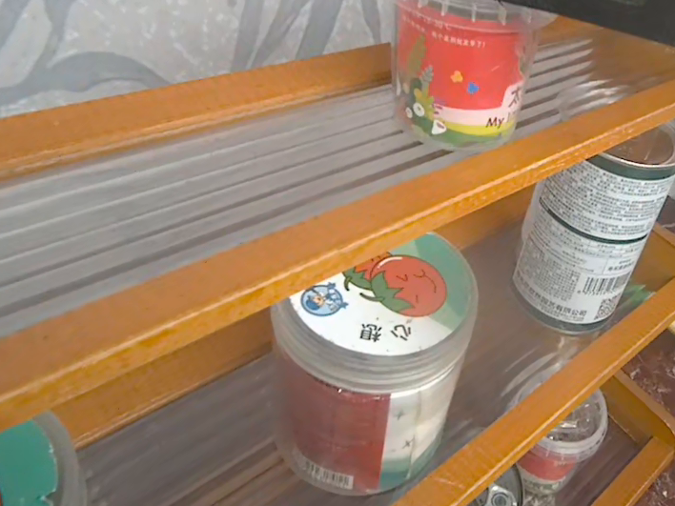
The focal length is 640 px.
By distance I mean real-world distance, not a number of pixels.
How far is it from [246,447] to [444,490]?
3.63 inches

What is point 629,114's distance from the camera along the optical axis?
0.941 feet

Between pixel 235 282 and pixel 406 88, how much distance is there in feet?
0.35

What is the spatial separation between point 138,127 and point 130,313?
84 mm

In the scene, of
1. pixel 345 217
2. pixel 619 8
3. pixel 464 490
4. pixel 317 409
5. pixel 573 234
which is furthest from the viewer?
pixel 573 234

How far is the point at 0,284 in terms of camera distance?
7.85 inches

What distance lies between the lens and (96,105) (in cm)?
25.1

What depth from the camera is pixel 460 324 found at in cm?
26.1

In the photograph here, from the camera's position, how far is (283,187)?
236mm

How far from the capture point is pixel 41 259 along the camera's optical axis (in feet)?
0.68

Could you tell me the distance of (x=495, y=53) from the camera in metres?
0.23

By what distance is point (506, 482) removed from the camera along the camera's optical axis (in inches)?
14.49

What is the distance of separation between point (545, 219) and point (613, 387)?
0.23 m

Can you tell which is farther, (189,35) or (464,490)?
(189,35)

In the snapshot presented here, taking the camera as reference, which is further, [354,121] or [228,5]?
[228,5]

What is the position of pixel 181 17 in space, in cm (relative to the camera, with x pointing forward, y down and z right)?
(53.2, -16.9, -10.9)

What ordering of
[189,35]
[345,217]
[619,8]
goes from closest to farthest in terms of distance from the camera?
[619,8] < [345,217] < [189,35]

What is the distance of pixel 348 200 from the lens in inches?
9.20

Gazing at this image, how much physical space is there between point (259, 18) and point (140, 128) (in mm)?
349

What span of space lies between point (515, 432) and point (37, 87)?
1.285ft

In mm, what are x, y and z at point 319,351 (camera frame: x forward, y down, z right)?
(254, 34, -3)

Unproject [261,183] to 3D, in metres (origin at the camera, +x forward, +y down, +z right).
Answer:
(0.236, -0.023, -0.023)
